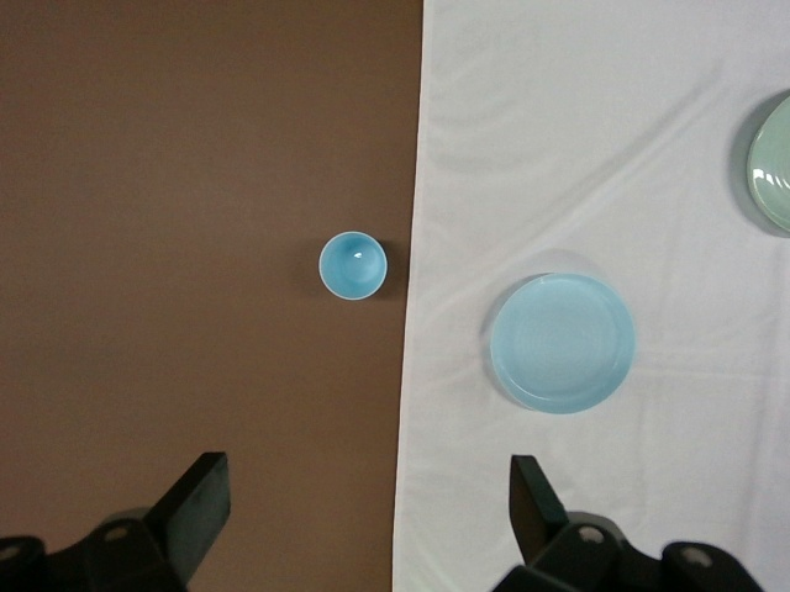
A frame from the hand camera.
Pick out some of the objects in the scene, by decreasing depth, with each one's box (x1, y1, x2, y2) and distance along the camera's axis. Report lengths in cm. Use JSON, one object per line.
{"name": "light blue plate", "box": [490, 274, 636, 413], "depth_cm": 62.0}
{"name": "small blue bowl", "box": [318, 231, 388, 300], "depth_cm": 61.0}
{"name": "white tablecloth", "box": [394, 0, 790, 592], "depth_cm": 59.4}

